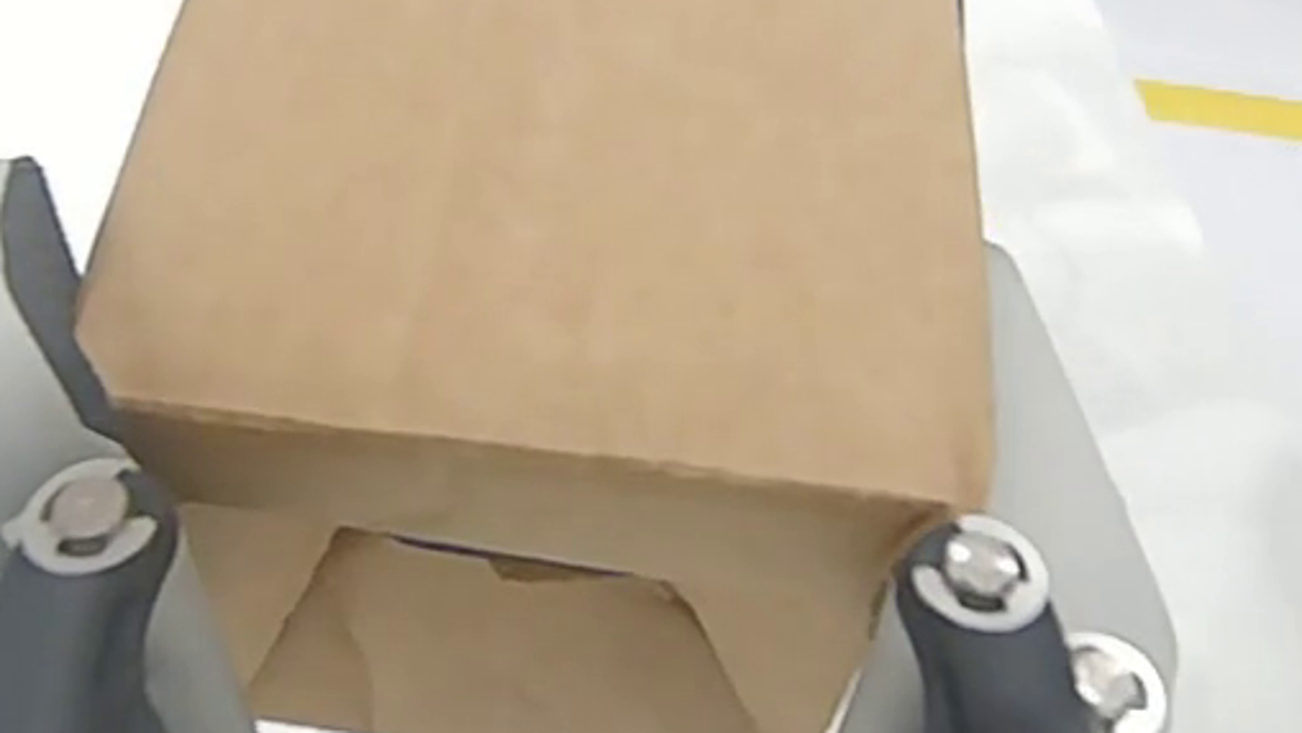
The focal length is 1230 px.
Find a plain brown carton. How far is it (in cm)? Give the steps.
Pixel: (539, 303)
Edge pixels: (109, 209), (985, 347)
Apparent span = sqrt((985 - 109)^2 + (347 - 209)^2) = 887 px
Real span: about 7.6 cm
Depth = focal length * real span / apparent span = 1230 * 7.6 / 887 = 10.5 cm
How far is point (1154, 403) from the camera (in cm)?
42.2
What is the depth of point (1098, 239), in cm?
48.7
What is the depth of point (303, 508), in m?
0.107
